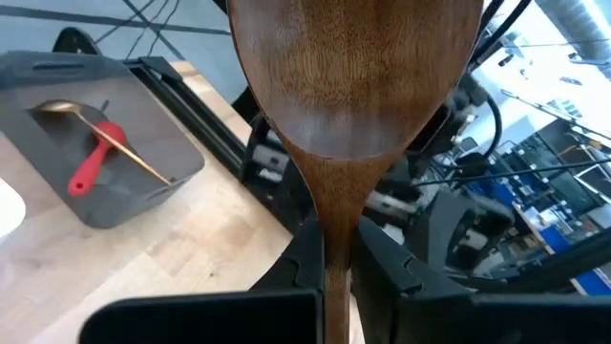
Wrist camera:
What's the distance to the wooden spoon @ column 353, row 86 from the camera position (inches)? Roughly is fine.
Depth: 4 in.
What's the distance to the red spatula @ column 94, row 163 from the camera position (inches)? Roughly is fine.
Depth: 12 in.
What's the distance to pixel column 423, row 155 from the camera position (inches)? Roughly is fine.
Depth: 8 in.
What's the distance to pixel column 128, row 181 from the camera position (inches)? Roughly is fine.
Depth: 13 in.
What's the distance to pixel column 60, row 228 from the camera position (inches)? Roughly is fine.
Depth: 12 in.
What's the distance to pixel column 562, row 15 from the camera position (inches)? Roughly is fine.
Depth: 143 in.
